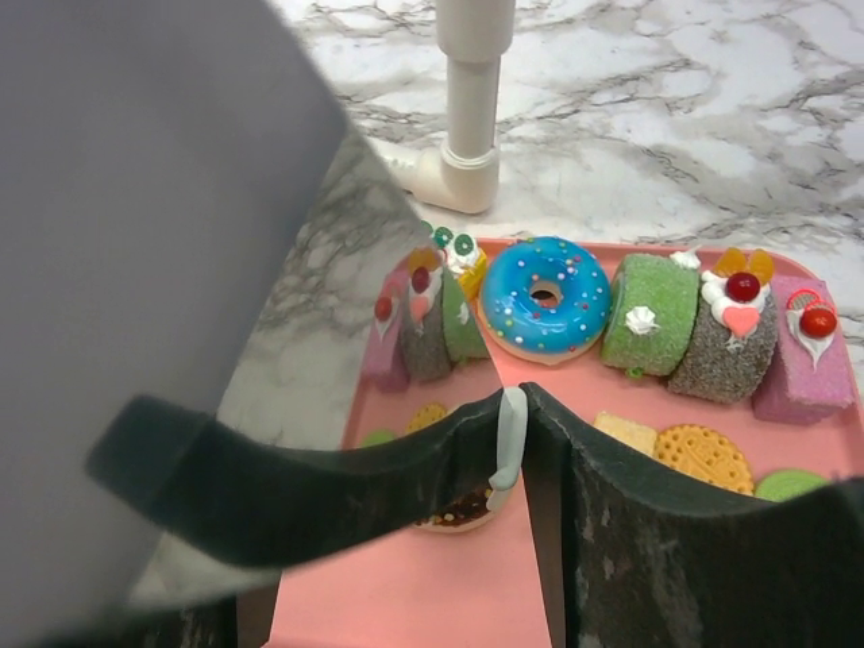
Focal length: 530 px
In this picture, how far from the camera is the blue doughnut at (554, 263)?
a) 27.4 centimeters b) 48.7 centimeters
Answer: a
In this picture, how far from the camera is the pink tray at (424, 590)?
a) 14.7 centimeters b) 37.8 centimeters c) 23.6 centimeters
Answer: c
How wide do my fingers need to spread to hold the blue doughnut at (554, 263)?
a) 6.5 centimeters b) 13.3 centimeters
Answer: a
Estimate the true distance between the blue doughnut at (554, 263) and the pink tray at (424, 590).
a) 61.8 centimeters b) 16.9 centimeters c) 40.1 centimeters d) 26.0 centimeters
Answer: b
